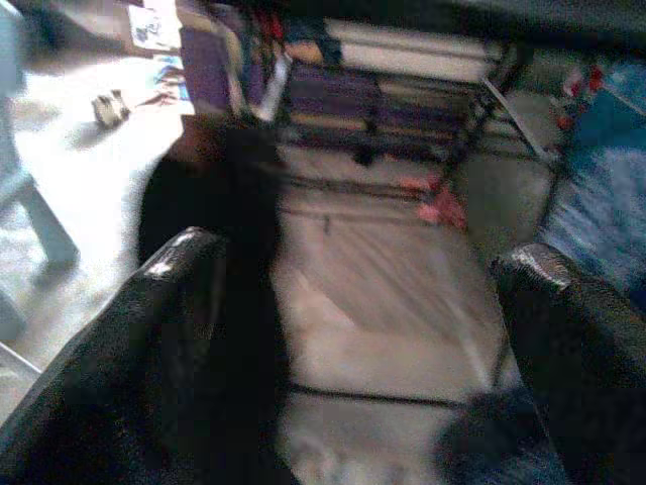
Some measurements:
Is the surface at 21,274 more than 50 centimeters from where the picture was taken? Yes.
